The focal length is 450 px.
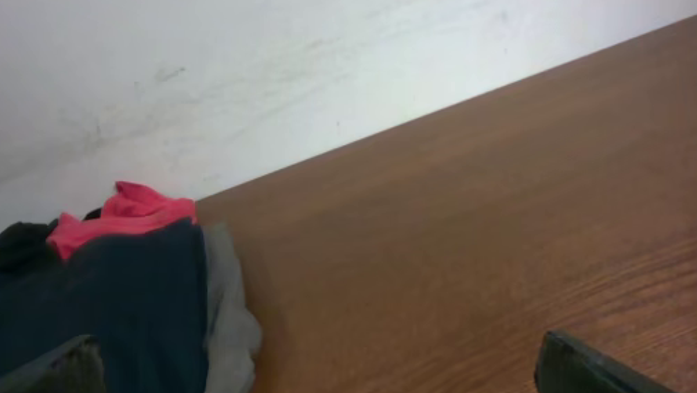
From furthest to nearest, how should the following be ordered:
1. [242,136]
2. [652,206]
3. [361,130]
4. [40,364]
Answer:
[361,130], [242,136], [652,206], [40,364]

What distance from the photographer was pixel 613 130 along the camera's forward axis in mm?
492

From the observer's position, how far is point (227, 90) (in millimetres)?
570

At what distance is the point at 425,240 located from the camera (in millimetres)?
413

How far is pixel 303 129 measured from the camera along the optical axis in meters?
0.620

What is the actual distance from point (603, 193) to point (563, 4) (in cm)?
37.3

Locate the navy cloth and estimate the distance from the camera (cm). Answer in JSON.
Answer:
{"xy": [87, 323], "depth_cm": 34.1}

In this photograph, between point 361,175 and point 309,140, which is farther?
point 309,140

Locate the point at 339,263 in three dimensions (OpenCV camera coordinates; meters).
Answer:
(-0.009, 0.062, 0.415)

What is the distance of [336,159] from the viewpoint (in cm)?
60.9

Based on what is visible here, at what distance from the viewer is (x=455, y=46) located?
0.633 meters

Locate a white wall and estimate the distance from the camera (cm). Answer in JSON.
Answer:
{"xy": [293, 44], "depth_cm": 57.0}

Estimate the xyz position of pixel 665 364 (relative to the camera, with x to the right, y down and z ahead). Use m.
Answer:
(0.179, 0.095, 0.261)

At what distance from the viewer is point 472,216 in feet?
1.395

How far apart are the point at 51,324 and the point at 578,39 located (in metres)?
0.751

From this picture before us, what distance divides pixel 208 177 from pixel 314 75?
20.1 centimetres

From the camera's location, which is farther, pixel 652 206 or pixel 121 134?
pixel 121 134

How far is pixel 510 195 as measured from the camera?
0.438 metres

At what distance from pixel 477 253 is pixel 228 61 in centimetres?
38.0
